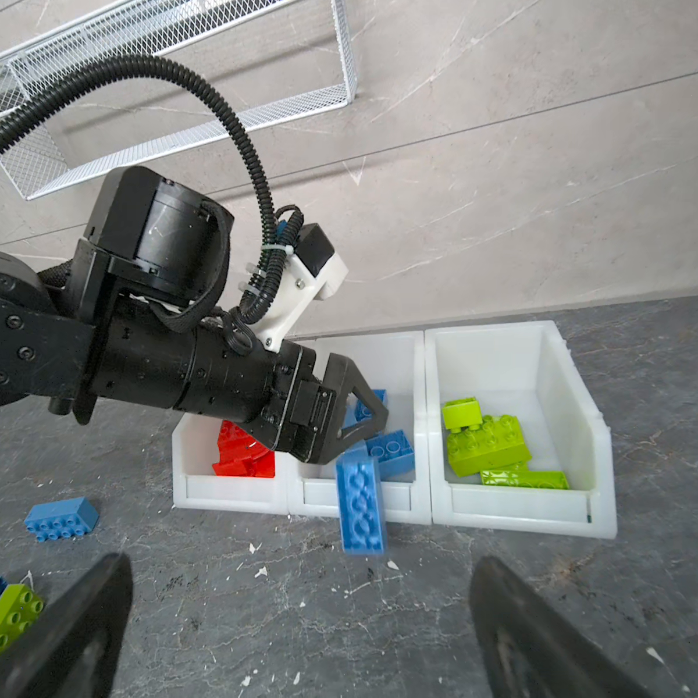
**Question:** If the robot finishes with the blue brick at pixel (60, 519) and moves on to the lime green lego at pixel (491, 447), is its sideways motion in the image to the right or left?
**Answer:** Right

**Question:** Starting at the lime green lego at pixel (491, 447) and applying the offset to the blue brick at pixel (60, 519) twice, on which side of the blue brick at pixel (60, 519) do you land, right or left?
**Answer:** Left

